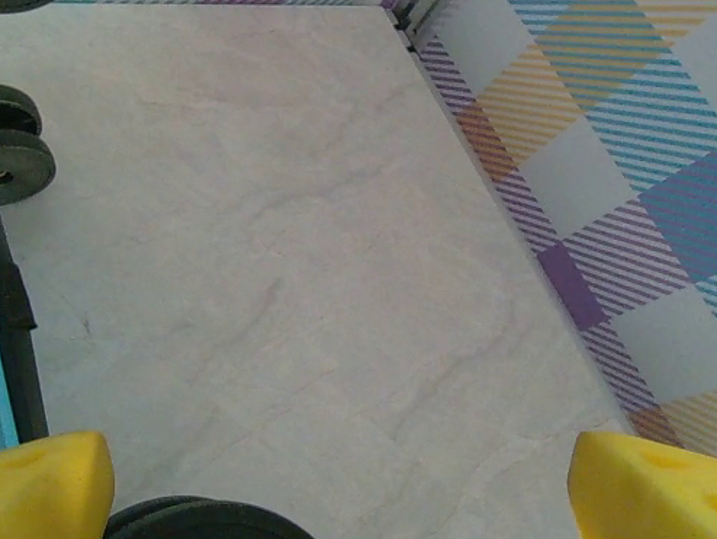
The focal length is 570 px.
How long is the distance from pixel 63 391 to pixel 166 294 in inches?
3.09

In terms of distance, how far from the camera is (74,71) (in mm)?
371

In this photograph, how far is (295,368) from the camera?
0.363m

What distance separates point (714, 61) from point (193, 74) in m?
0.395

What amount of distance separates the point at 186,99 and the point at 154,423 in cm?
23.0

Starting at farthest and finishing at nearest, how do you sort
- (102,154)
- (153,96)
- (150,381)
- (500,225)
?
(500,225) > (153,96) > (102,154) > (150,381)

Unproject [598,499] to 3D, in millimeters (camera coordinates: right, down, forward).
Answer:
(36, 34, 87)

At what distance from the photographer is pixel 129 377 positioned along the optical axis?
312mm

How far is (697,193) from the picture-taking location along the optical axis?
468mm

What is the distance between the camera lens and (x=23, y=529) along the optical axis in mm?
69

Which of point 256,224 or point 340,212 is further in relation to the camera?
point 340,212

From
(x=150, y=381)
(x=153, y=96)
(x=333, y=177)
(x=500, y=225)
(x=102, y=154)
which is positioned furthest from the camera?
(x=500, y=225)

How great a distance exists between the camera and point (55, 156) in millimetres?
342

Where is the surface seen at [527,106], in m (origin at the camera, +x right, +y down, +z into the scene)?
(0.167, -0.161, 0.563)

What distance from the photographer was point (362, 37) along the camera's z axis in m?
0.533

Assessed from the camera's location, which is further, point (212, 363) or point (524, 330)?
point (524, 330)

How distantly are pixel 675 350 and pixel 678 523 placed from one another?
511 mm

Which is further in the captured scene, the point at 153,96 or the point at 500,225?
the point at 500,225

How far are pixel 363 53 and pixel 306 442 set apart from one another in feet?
1.168

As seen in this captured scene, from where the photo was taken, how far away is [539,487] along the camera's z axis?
1.370 feet

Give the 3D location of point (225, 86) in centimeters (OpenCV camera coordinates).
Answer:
(-10.2, -14.1, 42.9)

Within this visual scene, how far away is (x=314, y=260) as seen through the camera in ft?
1.324

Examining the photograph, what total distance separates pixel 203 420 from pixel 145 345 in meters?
0.054
